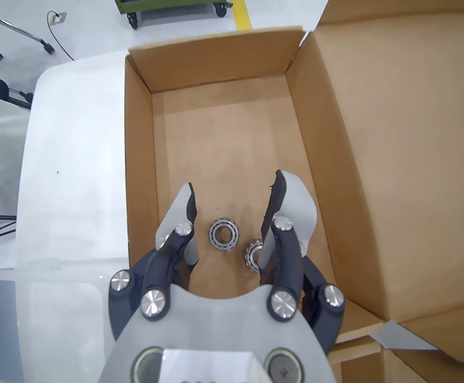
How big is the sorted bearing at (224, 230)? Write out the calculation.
Actual size ≈ 3.6 cm
Edges: (224, 217), (224, 250)
Apparent size = 250 - 217 = 33 px
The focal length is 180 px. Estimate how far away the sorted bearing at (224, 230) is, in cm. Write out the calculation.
Distance from the camera = focal length * actual size / apparent size = 180 * 3.6 / 33 = 19.6 cm
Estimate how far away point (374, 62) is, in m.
0.164
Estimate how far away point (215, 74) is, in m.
0.235
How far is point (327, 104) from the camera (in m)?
0.179
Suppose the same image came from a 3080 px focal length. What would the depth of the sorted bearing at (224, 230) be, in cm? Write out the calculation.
Distance from the camera = focal length * actual size / apparent size = 3080 * 3.6 / 33 = 336.0 cm
